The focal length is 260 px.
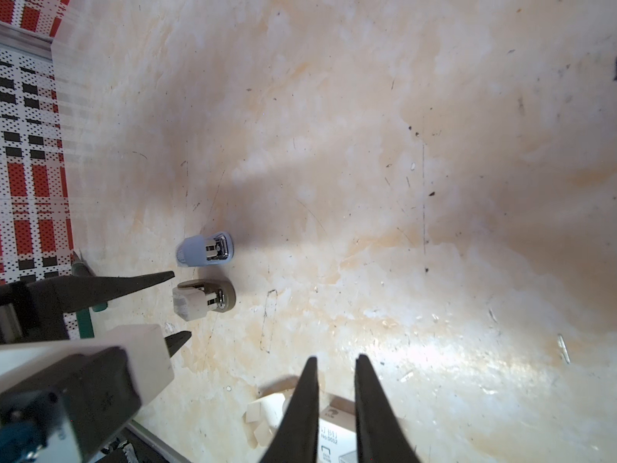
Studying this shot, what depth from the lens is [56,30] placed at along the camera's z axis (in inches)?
23.21

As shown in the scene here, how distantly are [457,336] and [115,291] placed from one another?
0.222m

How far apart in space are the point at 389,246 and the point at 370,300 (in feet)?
0.120

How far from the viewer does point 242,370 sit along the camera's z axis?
262 mm

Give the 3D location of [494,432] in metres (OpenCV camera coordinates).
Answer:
(0.097, 0.098, 0.128)

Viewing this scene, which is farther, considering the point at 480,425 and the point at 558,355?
the point at 480,425

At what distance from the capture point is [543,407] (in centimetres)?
11.4

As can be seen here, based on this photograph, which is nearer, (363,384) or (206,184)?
(363,384)

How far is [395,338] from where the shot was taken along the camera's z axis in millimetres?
159

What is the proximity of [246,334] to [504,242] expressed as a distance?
0.731 ft

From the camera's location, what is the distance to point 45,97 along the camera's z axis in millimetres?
665

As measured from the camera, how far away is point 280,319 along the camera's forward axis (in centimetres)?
22.3

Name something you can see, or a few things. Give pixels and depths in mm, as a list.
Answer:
- printed sleeve (331, 437): 176 mm

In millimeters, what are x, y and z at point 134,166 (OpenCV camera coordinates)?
(-244, -87, 392)

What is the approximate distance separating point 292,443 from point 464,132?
0.465ft

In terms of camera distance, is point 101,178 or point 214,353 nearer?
point 214,353

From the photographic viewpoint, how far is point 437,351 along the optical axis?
0.143 metres

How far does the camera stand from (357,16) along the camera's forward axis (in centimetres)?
15.9
